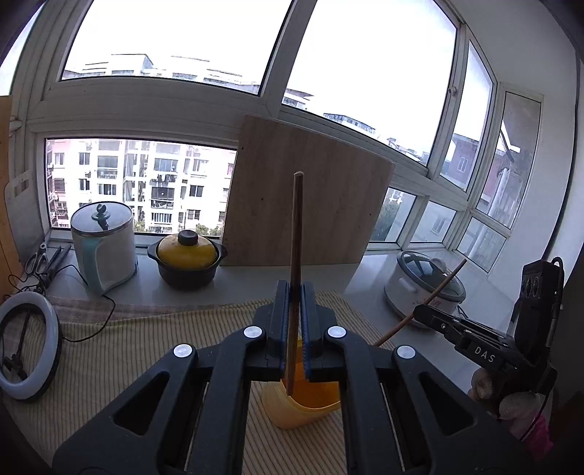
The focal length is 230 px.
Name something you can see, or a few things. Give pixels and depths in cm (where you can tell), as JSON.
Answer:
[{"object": "yellow holder", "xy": [302, 406]}, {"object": "brown chopstick", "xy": [296, 234]}, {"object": "striped cloth", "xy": [120, 350], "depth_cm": 27.3}]

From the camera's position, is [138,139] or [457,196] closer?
[138,139]

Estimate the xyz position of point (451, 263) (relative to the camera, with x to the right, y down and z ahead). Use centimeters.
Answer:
(109.7, 22.2, 126.4)

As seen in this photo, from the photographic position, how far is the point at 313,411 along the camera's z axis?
19.0cm

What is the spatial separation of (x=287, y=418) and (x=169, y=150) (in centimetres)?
63.5

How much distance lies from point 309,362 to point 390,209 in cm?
109.3

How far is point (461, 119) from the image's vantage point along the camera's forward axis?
0.990 m

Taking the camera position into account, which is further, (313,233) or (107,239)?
(313,233)

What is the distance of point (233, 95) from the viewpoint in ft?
1.509

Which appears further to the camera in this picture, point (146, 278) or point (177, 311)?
point (146, 278)

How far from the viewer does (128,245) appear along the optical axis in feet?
1.340

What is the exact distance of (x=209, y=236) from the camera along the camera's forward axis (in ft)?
2.244

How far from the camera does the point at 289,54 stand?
1.493ft

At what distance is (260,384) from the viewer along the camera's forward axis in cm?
32.8

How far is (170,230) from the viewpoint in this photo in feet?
2.021

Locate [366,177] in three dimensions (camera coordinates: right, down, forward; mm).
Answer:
(247, -184, 713)

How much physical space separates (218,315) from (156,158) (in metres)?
0.435

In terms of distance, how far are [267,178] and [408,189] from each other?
69.4 cm
